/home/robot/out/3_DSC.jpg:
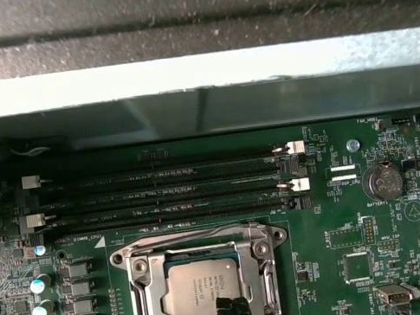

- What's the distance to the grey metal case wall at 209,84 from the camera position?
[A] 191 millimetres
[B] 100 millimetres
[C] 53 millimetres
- C
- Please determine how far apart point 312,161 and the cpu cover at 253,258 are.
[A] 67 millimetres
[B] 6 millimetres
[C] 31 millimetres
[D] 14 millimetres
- A
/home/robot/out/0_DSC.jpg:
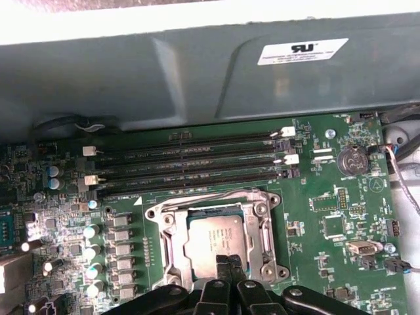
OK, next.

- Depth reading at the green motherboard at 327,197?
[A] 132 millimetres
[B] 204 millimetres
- B
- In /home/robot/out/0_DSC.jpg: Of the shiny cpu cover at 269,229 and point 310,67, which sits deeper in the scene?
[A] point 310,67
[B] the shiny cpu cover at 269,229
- B
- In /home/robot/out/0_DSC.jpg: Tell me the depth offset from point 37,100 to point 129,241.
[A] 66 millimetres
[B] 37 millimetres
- A
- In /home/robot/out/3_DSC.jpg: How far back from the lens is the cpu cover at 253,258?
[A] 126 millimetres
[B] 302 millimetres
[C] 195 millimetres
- C
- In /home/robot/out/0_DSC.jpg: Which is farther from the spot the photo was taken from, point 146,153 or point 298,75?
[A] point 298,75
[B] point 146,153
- B
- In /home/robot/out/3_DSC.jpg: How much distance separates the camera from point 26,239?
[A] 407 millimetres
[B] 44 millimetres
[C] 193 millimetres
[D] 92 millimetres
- C
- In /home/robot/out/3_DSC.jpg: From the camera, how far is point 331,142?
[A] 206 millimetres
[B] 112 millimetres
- A
